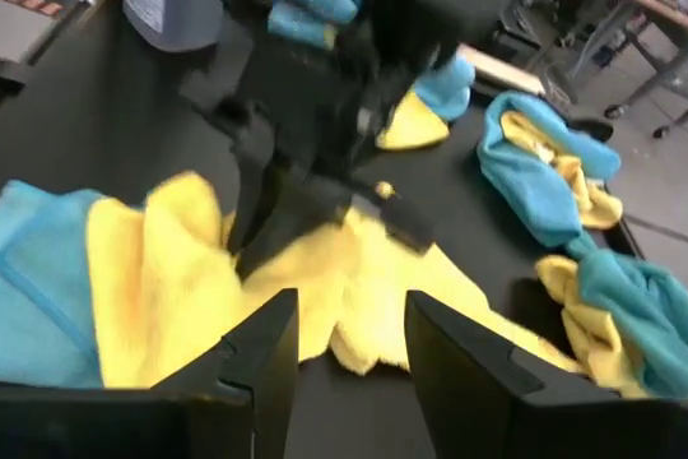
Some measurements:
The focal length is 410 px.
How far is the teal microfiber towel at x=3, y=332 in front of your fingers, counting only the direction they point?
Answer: 3.8 in along the approach axis.
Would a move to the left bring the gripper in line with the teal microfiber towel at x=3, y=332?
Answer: Yes.
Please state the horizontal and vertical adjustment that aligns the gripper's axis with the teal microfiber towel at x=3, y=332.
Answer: Go 7.3 in to the left and 3.0 in down.
